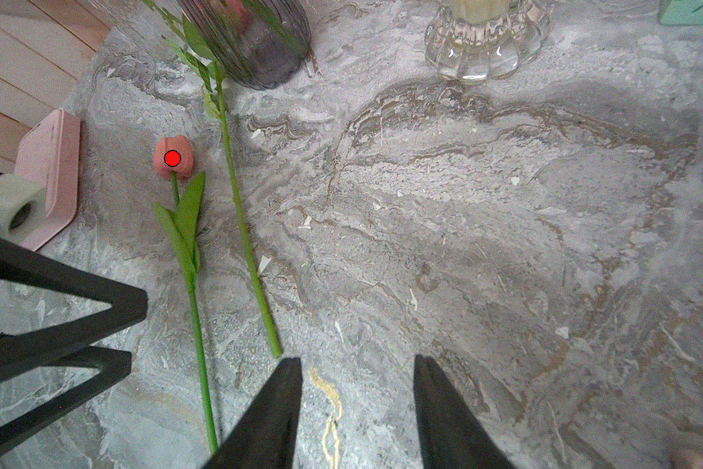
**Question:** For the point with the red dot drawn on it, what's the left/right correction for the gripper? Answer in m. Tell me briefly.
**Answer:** About 0.191 m left, I think.

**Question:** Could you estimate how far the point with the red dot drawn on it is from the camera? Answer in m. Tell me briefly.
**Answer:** Approximately 0.292 m.

